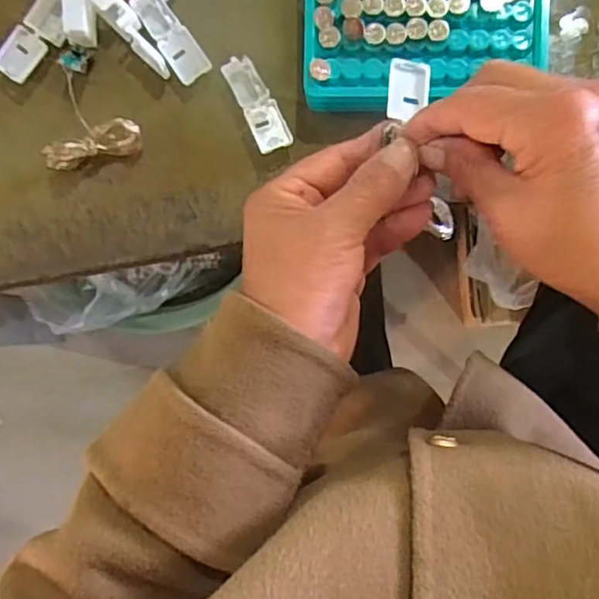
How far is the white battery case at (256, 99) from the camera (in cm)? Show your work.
Opposite edges: (233, 56), (278, 150)
True size ≈ 5.9 cm
Apparent size = √((278 − 233)² + (150 − 56)²) = 104 px
Focal length ≈ 590 px
Distance = focal length × true size / apparent size = 590 × 5.9 / 104 = 33.5 cm
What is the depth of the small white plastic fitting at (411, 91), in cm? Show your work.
Opposite edges: (408, 60), (402, 124)
True size ≈ 3.1 cm
Apparent size = √((408 − 402)² + (124 − 60)²) = 64 px
Distance = focal length × true size / apparent size = 590 × 3.1 / 64 = 28.6 cm
